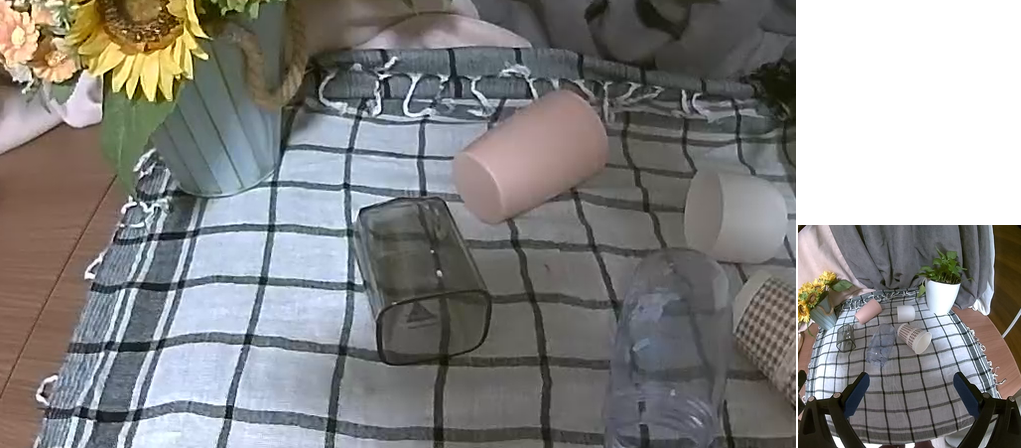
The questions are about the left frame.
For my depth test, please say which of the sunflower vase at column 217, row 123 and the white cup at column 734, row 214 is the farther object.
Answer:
The sunflower vase
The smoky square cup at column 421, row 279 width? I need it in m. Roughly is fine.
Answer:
0.08 meters
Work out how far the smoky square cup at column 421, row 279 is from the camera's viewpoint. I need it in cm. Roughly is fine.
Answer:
41 centimeters
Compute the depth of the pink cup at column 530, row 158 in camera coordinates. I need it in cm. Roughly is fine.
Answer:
41 centimeters
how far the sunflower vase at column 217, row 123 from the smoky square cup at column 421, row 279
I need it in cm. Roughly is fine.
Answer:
18 centimeters
